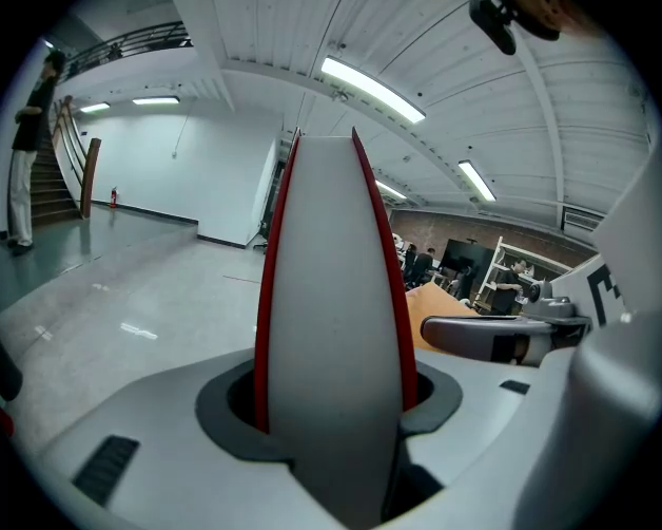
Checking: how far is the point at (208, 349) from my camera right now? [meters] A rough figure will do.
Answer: 0.81 m
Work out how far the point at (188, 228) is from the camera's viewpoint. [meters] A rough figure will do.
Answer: 2.20 m
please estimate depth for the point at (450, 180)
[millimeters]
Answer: 2507 mm
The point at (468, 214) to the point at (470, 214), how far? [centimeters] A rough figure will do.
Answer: 6 cm
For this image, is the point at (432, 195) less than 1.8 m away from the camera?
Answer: no
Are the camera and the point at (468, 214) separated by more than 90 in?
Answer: yes
